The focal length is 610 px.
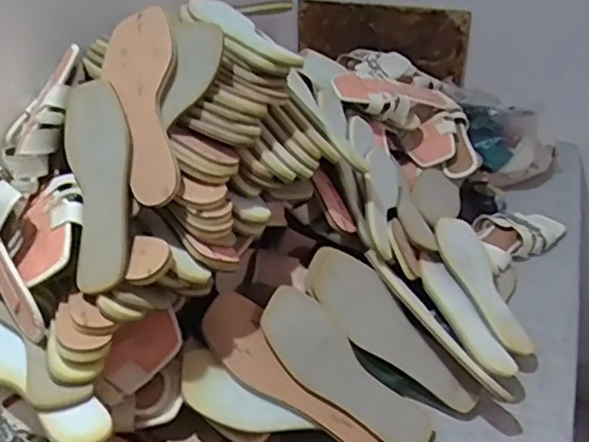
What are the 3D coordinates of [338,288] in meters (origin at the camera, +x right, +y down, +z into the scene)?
(0.053, 0.081, 0.737)

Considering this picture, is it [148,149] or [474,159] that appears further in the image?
[474,159]

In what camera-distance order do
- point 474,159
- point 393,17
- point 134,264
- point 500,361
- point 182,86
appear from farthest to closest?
point 393,17 > point 474,159 > point 500,361 > point 182,86 > point 134,264

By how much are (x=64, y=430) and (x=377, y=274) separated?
389 millimetres

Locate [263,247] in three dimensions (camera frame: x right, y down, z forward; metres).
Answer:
(-0.042, 0.036, 0.838)

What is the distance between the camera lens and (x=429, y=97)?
102.6 centimetres

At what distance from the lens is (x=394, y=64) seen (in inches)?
43.98

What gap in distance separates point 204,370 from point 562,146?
85.1 cm

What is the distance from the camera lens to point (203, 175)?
64.1 cm

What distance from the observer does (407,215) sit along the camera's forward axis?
0.898 meters

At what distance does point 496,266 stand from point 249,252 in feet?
1.217

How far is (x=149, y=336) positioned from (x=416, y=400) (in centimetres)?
31.9

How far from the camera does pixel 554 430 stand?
0.704m

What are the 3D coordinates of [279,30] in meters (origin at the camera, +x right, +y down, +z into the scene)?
(-0.031, -0.409, 1.317)

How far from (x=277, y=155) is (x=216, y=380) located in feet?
0.842

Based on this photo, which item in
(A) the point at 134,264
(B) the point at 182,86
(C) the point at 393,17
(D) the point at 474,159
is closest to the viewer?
(A) the point at 134,264

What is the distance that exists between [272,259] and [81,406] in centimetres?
29.9

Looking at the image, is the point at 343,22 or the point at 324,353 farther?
the point at 343,22

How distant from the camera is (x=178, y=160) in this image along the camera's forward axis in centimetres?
64.0

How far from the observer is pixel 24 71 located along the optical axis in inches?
29.09

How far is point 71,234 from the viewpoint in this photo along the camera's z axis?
0.607 meters

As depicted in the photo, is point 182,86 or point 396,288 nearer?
point 182,86

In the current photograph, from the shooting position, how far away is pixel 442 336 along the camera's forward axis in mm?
727
